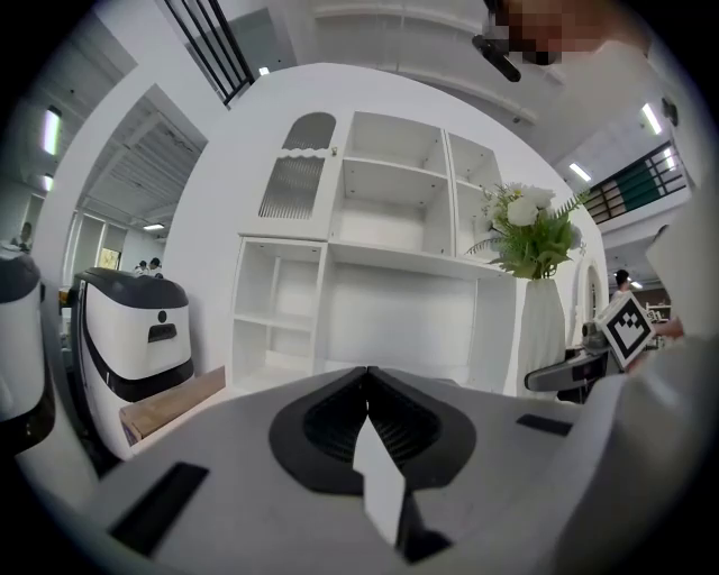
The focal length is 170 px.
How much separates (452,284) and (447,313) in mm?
140

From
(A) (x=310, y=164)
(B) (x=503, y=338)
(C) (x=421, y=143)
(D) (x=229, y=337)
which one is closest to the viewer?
(D) (x=229, y=337)

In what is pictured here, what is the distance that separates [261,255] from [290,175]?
0.294m

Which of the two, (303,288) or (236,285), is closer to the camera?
(236,285)

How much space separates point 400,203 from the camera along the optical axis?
0.723m

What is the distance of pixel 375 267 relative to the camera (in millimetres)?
754

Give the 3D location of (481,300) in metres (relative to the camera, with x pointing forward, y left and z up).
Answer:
(0.683, -0.545, -0.060)

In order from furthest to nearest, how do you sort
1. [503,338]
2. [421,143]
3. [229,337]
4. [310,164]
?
1. [421,143]
2. [503,338]
3. [310,164]
4. [229,337]

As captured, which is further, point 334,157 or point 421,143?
point 421,143

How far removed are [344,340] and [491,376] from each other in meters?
0.642

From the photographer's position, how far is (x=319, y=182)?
1.542ft

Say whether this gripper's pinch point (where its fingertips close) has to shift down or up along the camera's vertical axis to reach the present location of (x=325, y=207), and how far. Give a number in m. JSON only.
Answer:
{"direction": "up", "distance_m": 0.289}

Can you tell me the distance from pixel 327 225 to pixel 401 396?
0.467m

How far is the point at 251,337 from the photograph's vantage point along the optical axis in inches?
20.85

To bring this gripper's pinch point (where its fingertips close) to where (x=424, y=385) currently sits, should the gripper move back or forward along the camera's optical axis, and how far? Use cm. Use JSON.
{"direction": "back", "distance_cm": 3.0}

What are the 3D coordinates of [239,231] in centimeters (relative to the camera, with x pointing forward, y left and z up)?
(44.7, 38.0, 17.3)

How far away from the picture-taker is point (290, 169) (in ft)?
1.551

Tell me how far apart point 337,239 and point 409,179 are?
37.1cm

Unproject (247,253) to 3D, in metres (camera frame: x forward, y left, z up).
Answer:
(0.472, 0.362, 0.108)

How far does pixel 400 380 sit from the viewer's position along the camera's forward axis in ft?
0.289

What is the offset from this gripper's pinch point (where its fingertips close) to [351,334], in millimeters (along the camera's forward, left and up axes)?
(619, 57, -153)

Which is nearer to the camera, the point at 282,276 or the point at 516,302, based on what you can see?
the point at 516,302

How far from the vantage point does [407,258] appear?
1.779 feet

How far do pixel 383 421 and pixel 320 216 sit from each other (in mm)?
492

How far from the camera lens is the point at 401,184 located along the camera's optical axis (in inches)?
23.44

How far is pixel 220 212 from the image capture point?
79.3 centimetres

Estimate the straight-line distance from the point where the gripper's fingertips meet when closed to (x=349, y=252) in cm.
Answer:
47.0
